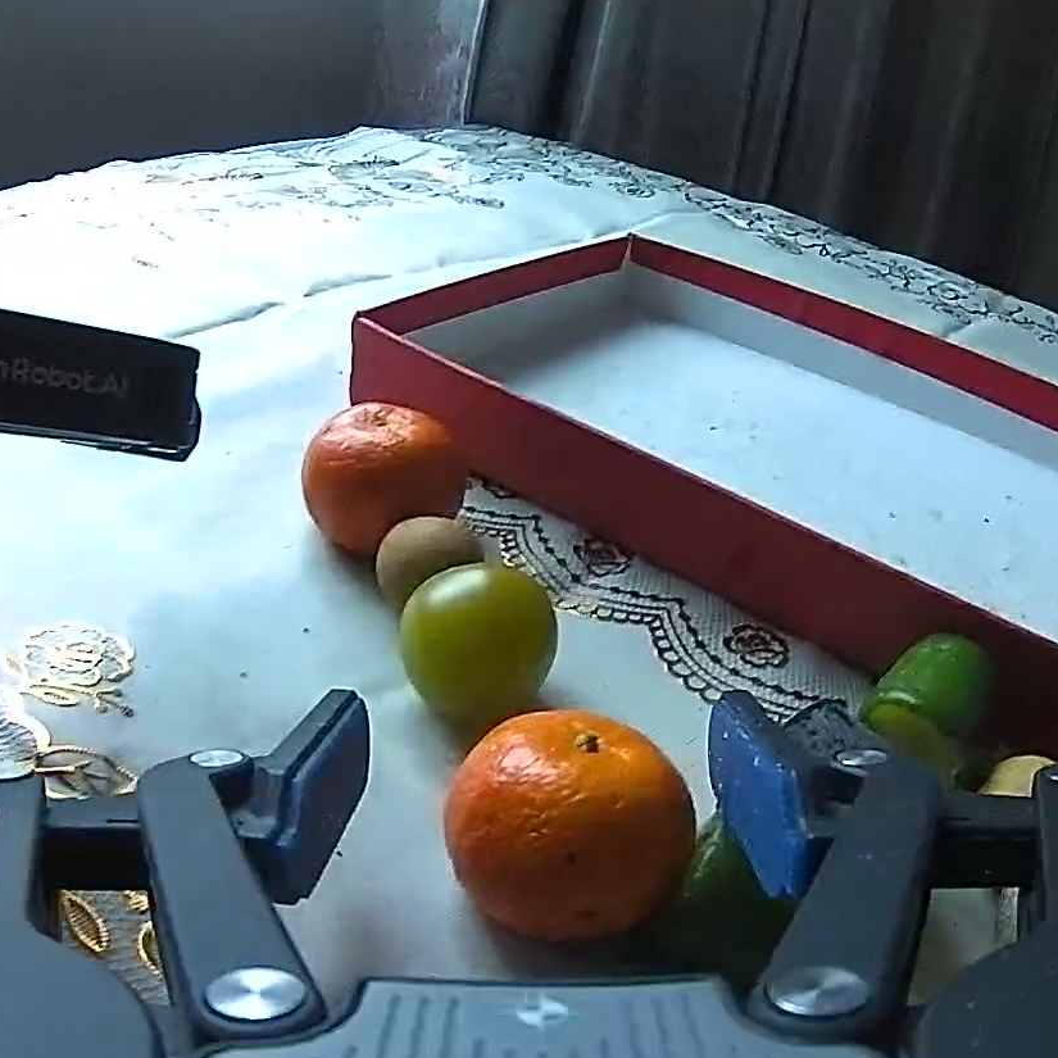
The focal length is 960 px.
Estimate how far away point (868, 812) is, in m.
0.083
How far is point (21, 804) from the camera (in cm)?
8.0
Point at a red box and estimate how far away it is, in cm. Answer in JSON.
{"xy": [736, 423], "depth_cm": 35.1}
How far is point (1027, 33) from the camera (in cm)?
108.6
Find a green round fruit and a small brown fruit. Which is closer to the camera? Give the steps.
Green round fruit: at (480, 632), depth ~ 19.9 cm
Small brown fruit: at (422, 545), depth ~ 23.0 cm
Comparison: 19.9 < 23.0
Answer: green round fruit
